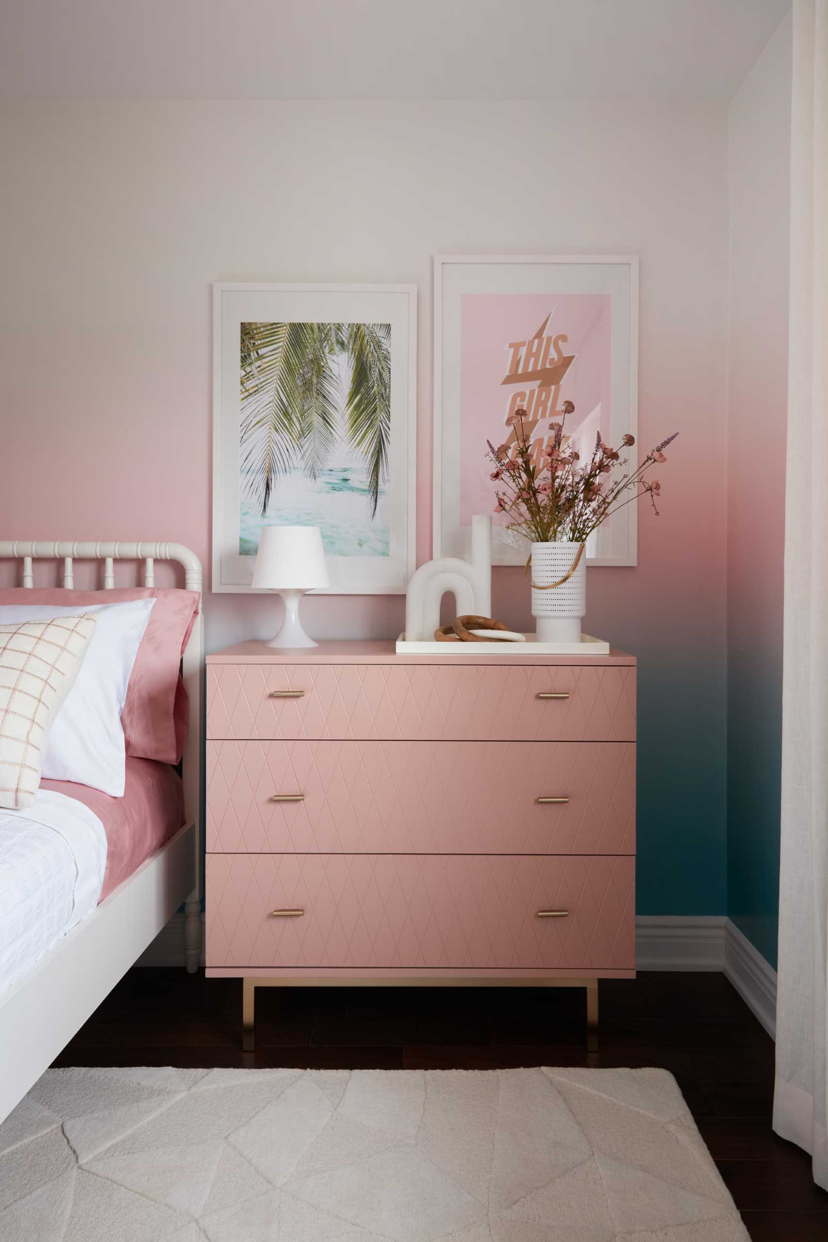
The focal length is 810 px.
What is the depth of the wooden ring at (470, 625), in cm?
199.5
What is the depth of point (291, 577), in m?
2.119
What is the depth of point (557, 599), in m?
2.008
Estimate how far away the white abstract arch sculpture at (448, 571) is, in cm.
209.8
